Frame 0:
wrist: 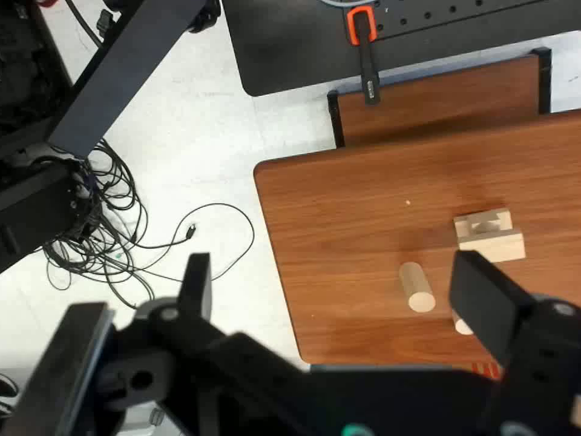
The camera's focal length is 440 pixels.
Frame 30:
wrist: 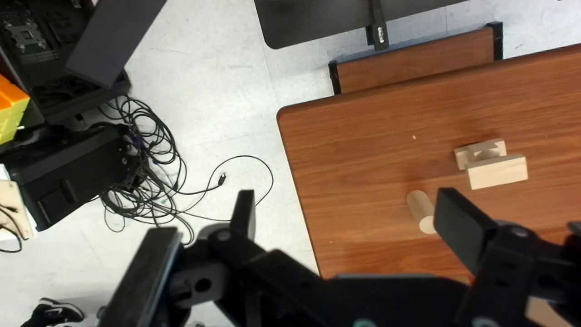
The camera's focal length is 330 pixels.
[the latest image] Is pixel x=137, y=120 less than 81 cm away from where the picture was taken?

No.

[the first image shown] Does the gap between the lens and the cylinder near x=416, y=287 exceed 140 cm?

No.

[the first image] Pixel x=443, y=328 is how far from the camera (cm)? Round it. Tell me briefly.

It's roughly 67 cm from the lens.

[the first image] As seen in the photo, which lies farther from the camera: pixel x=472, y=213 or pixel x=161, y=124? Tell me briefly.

Pixel x=161, y=124, by depth.

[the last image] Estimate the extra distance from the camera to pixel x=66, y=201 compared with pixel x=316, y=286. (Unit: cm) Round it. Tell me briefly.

It's 109 cm farther away.

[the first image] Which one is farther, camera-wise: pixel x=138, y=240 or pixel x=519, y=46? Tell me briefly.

Pixel x=138, y=240.

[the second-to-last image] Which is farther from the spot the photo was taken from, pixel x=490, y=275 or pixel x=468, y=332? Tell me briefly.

Pixel x=468, y=332 is further away.

